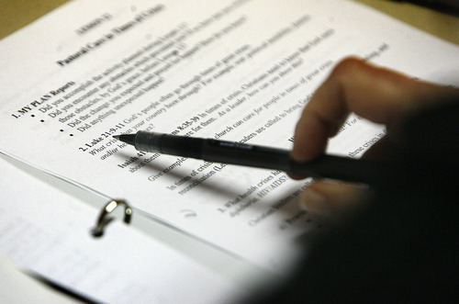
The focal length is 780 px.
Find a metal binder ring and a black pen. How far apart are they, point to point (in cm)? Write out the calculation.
Metal binder ring: at (106, 219), depth ≈ 33.8 cm
Black pen: at (254, 157), depth ≈ 33.4 cm
Offset in the image plane ≈ 6.9 cm
Depth offset = 33.8 - 33.4 = 0.4 cm
Distance = √(offset in the image plane² + depth offset²) = √(6.9² + 0.4²) = 6.9 cm
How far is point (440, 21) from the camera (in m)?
0.44
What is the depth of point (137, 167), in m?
0.35
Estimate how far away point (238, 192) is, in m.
0.35
